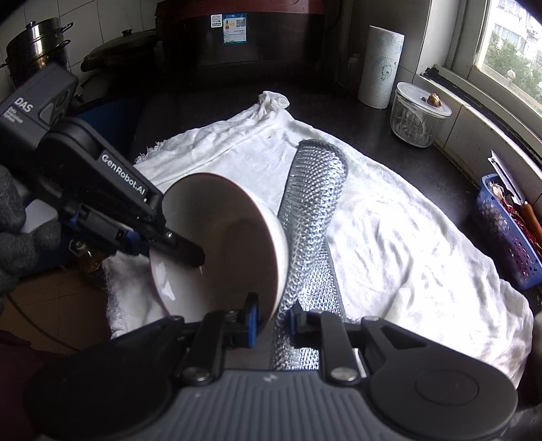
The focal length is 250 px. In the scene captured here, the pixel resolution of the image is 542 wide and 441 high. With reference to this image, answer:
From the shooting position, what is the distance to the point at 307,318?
9.9cm

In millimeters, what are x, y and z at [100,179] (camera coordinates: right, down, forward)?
(-93, -33, 112)

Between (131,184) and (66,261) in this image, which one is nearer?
(131,184)

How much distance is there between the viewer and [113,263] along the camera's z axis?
0.217 metres

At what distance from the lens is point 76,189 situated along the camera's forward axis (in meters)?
0.118

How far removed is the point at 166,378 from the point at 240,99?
1.572 ft

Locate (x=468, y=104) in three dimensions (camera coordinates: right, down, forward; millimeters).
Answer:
(354, -241, 299)

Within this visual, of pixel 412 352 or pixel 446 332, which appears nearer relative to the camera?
pixel 412 352

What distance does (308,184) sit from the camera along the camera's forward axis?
0.142 metres

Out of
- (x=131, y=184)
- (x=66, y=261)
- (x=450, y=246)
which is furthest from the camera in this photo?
(x=66, y=261)

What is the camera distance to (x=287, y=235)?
13.4cm

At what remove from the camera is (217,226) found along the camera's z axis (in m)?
0.165

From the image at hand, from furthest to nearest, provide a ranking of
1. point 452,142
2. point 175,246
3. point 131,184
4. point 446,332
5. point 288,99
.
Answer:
point 288,99
point 452,142
point 446,332
point 175,246
point 131,184

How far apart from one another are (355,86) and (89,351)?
0.619 metres

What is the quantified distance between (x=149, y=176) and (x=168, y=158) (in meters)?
0.038

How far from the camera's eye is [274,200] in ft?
0.881

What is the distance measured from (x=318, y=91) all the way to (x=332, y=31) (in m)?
0.196

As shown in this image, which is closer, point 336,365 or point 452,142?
point 336,365

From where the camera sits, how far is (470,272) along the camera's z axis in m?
0.215

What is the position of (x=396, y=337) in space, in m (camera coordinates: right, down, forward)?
(0.042, 0.032, 0.072)

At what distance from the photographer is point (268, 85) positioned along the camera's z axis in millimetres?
473

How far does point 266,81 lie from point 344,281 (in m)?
0.478

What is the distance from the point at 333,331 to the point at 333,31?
2.175 ft
